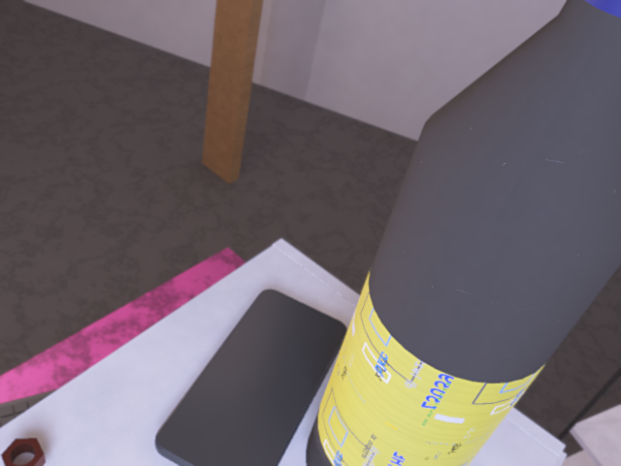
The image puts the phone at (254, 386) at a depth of 0.40 m.
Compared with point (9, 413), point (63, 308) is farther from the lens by 1.04 m.
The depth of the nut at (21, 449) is 0.34 m.
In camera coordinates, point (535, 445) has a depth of 0.42 m.
